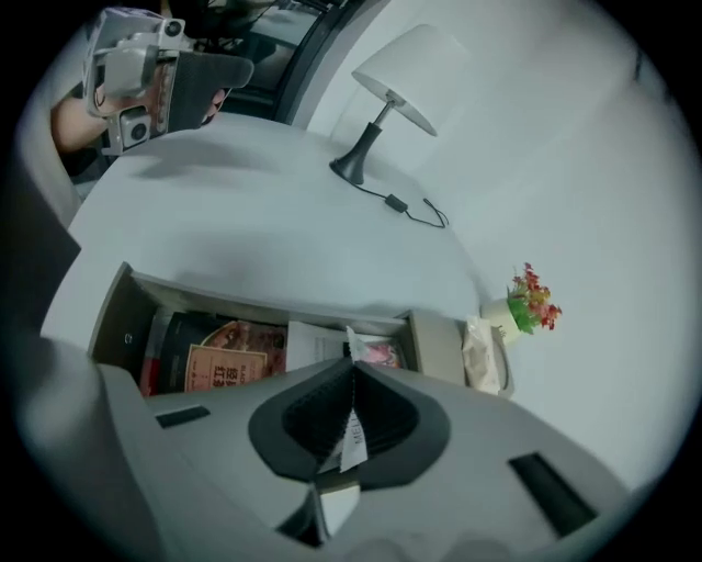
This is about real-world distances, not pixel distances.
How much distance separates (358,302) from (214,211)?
204 mm

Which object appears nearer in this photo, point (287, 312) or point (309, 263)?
point (287, 312)

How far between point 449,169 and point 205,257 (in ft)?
3.089

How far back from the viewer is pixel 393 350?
133 mm

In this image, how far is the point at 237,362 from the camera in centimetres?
8.6

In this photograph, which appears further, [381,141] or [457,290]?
[381,141]

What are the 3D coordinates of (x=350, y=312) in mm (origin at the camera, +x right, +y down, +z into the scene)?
(-2, 39, 182)

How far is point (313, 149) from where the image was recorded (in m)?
0.371

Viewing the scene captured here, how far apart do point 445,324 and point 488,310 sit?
1.174ft

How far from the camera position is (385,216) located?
0.354 meters

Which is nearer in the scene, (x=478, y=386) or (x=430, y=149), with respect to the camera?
(x=478, y=386)

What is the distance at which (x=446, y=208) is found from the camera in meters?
0.702

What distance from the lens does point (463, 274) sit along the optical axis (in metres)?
0.442

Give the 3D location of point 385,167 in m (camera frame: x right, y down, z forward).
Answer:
(0.140, -0.465, 0.617)

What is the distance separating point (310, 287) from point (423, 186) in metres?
0.869

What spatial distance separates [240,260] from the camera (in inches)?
5.75

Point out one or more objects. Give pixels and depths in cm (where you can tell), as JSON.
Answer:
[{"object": "pink packet", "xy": [378, 353], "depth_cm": 13.2}, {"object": "thin white paper packet", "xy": [350, 430]}]

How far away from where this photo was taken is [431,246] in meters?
0.412
